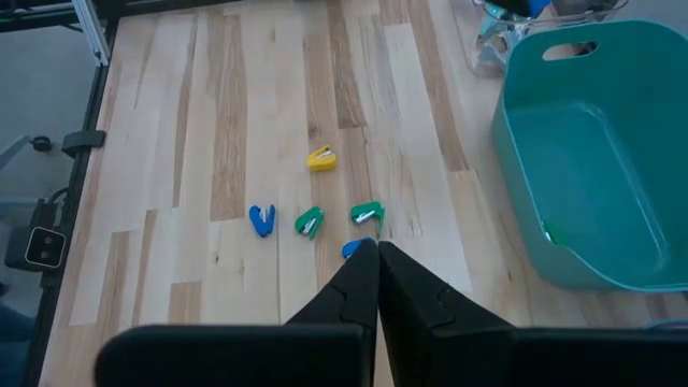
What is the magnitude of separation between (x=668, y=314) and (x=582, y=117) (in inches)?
9.84

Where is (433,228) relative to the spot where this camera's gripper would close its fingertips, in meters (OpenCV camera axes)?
(0.097, 0.022, 0.313)

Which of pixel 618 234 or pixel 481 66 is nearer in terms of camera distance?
pixel 618 234

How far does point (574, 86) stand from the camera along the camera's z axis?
44.4 centimetres

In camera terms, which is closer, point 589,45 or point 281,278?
point 281,278

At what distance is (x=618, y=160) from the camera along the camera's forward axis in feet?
1.420

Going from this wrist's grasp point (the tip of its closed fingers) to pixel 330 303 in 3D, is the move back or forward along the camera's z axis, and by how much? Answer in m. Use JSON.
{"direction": "back", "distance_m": 0.044}

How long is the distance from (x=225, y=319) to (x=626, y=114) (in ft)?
1.786

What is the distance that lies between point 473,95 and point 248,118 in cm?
32.3

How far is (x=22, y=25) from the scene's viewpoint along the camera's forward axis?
1.993 ft

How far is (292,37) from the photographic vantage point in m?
0.561

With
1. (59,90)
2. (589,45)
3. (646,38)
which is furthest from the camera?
(59,90)

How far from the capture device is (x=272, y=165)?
473 mm

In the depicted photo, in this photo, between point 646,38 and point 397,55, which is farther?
point 397,55

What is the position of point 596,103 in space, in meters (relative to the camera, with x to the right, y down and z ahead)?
(0.330, -0.120, 0.454)

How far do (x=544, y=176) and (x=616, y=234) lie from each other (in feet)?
0.329

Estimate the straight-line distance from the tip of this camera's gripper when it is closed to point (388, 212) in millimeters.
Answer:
328

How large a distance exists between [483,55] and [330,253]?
35.9 cm

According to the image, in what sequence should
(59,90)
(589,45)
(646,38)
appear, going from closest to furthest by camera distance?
(646,38), (589,45), (59,90)

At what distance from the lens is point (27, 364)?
1.294 feet

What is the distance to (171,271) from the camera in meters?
0.425

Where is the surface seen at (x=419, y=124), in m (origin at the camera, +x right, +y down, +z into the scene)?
(0.103, -0.098, 0.480)

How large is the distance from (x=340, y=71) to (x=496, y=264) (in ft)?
1.137

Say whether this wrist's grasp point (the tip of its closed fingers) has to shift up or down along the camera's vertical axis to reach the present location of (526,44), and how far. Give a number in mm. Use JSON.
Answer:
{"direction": "up", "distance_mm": 182}

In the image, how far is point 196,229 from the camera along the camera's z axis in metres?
0.444

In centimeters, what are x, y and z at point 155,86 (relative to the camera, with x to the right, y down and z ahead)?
(-29.8, -17.0, 54.3)

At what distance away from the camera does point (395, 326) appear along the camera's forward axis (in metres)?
0.080
